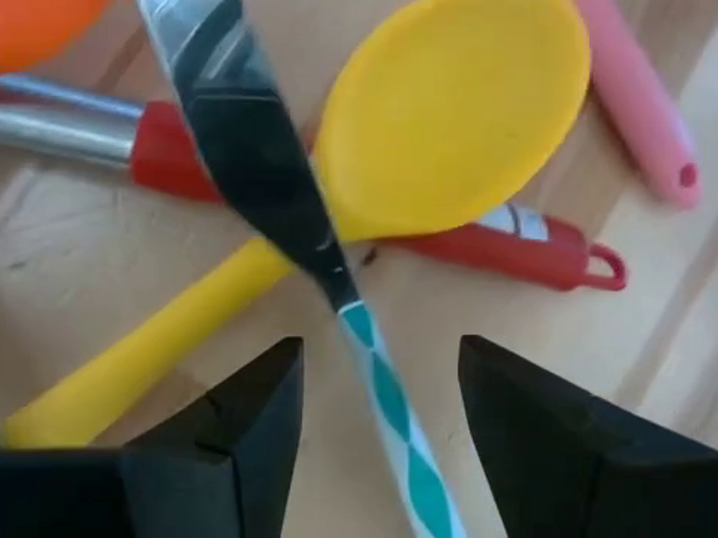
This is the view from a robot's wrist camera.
Query: Reading the picture downward from its upper edge, which comes last, the yellow spoon at [459, 103] or the teal-striped handle at [374, 392]?
Result: the teal-striped handle
Query: Sweeping upward from the bottom border of the picture, would the teal-striped handle at [374, 392] be reached before the yellow spoon at [459, 103]?
Result: yes
